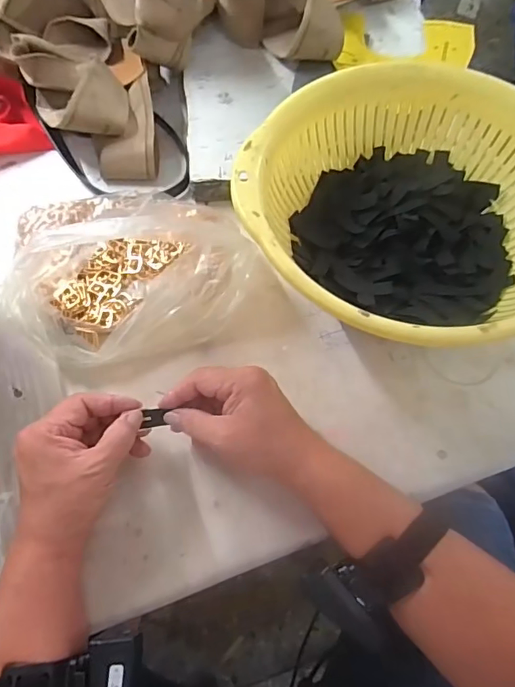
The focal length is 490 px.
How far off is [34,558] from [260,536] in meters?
0.16

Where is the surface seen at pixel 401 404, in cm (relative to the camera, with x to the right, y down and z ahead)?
(12.8, 5.5, 43.9)

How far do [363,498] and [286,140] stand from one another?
31.4 cm

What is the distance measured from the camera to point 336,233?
18.60 inches

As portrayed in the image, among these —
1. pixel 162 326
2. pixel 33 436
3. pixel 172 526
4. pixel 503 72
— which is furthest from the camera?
pixel 503 72

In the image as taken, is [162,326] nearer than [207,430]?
No

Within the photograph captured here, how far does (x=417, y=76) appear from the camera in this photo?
468 millimetres

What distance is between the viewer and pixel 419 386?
1.464 feet

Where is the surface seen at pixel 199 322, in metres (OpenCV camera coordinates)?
(-0.053, -0.018, 0.452)

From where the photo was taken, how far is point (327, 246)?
468 millimetres

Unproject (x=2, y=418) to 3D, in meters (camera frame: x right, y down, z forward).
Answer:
(-0.223, 0.067, 0.426)

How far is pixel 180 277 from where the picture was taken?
44.8 cm

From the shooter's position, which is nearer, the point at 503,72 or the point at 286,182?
the point at 286,182

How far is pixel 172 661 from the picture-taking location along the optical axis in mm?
877

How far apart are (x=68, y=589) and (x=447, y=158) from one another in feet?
1.66

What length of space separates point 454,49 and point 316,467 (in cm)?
52.9

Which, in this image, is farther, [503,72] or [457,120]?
[503,72]

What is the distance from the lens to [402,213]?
0.47 metres

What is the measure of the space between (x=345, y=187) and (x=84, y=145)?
29.4cm

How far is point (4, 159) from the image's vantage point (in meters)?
0.56

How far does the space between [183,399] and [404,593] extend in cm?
20.8

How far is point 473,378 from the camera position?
44.6 cm

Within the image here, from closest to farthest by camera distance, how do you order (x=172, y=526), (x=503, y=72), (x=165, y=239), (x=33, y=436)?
(x=33, y=436), (x=172, y=526), (x=165, y=239), (x=503, y=72)
